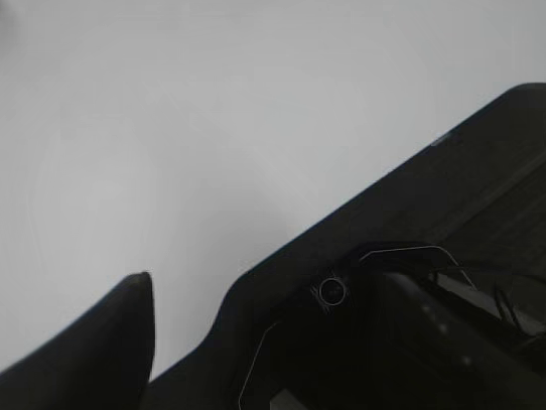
Relative to the camera, the surface at 303,226 sits at a depth of 15.6 in.
Of the surface at 481,362 and the surface at 217,30, the more remote from the camera is the surface at 217,30.
Of the surface at 539,59 and the surface at 369,229, the one sitting further away is the surface at 369,229.
Seen from the camera, the surface at 542,301 lies further off than the surface at 155,77 by about 28.8 in.
